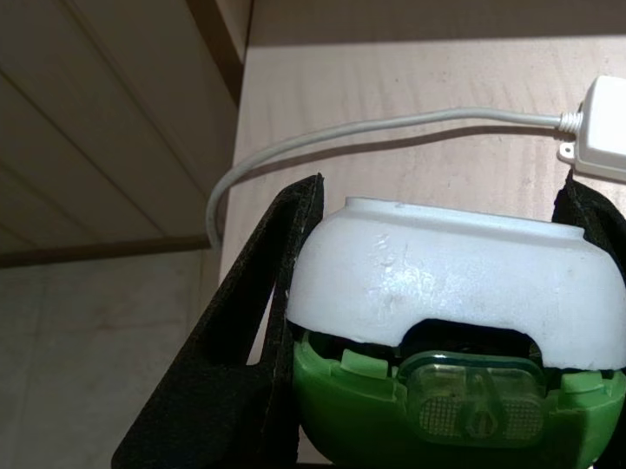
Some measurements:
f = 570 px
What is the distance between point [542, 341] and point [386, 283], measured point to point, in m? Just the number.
0.022
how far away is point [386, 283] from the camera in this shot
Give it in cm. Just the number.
7.5
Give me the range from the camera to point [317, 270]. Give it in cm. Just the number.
8.0
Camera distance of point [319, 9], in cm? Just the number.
38.6
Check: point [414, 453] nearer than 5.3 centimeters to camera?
No
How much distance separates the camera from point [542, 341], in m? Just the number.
0.070
